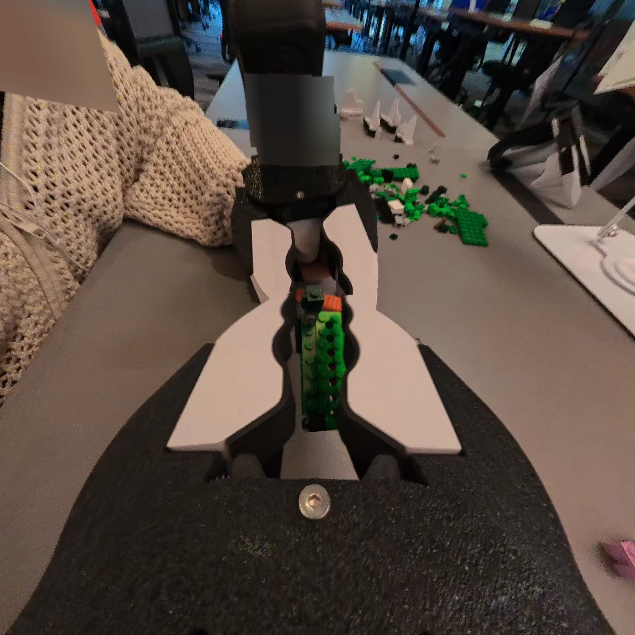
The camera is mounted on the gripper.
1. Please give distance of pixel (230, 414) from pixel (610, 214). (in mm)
660mm.
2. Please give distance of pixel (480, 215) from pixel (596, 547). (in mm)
369mm.
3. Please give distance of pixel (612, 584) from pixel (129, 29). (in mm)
906mm.
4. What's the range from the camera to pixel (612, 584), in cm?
15.3cm.
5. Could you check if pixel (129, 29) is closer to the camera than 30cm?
No.
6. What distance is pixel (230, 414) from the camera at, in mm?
69mm.
